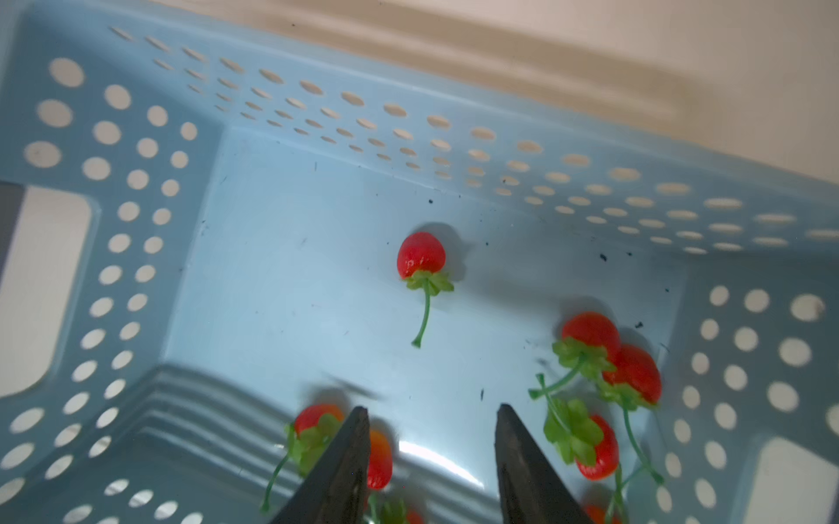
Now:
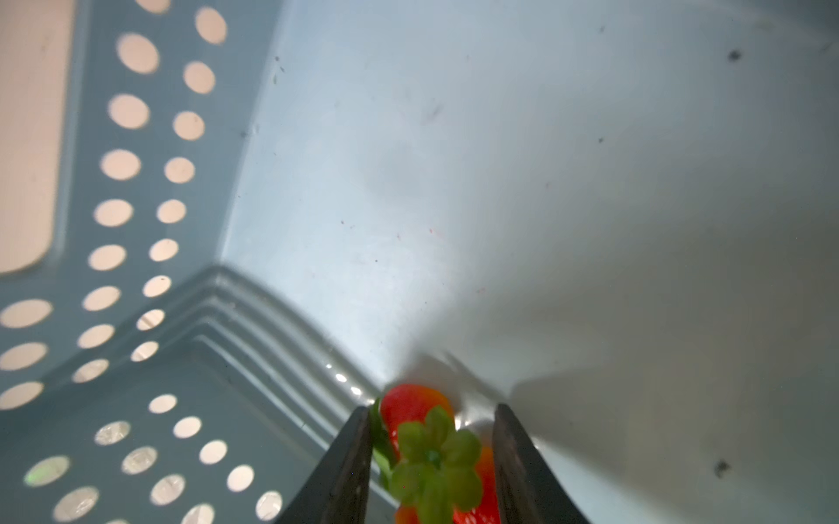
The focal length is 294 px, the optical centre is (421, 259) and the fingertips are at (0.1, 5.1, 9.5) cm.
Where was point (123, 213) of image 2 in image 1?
[99, 338]
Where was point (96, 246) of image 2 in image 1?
[78, 364]
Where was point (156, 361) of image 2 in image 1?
[108, 455]
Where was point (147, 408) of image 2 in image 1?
[104, 492]
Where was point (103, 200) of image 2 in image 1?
[88, 331]
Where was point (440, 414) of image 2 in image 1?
[328, 417]
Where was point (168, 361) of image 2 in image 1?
[118, 453]
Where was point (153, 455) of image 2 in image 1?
[115, 522]
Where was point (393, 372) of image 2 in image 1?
[302, 402]
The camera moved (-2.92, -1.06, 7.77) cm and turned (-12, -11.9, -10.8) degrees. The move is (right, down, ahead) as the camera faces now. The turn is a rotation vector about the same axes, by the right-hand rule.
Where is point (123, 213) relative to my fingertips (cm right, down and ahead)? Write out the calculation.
Same point in image 1: (99, 338)
Lens distortion: small
Without the rotation = (99, 338) rotated by (12, 11.9, 10.8) degrees = (210, 222)
Disparity in x = 210 − 123 = 87 px
Pixels from centre = 210 − 421 = -211 px
Depth = (focal length × move right − pixels from centre × move ahead) ÷ disparity = (294 × (-2.92) − (-211) × 7.77) ÷ 87 = (-858.48 − (-1639.47)) ÷ 87 = 780.99 ÷ 87 = 9.0 cm
Right of the camera = (x − centre x) × depth ÷ focal length = (123 − 421) × 9.0 ÷ 294 = -9.1 cm
Down from the camera = (y − centre y) × depth ÷ focal length = (213 − 259) × 9.0 ÷ 294 = -1.4 cm
Offset = (right, down, depth) − fingertips = (-9.1, -1.4, 9.0) − (0.1, 5.1, 9.5) = (-9.2, -6.5, -0.5) cm
Would the fingertips close on that exact spot? no
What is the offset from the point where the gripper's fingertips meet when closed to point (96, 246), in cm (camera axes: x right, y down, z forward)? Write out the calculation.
Same point in image 1: (78, 364)
Lens distortion: small
Without the rotation = (78, 364) rotated by (12, 11.9, 10.8) degrees = (196, 239)
Disparity in x = 196 − 96 = 100 px
Pixels from centre = 196 − 421 = -225 px
Depth = (focal length × move right − pixels from centre × move ahead) ÷ disparity = (294 × (-2.92) − (-225) × 7.77) ÷ 100 = (-858.48 − (-1748.25)) ÷ 100 = 889.77 ÷ 100 = 8.9 cm
Right of the camera = (x − centre x) × depth ÷ focal length = (96 − 421) × 8.9 ÷ 294 = -9.8 cm
Down from the camera = (y − centre y) × depth ÷ focal length = (246 − 259) × 8.9 ÷ 294 = -0.4 cm
Offset = (right, down, depth) − fingertips = (-9.8, -0.4, 8.9) − (0.1, 5.1, 9.5) = (-9.9, -5.5, -0.6) cm
Would the fingertips close on that exact spot? no
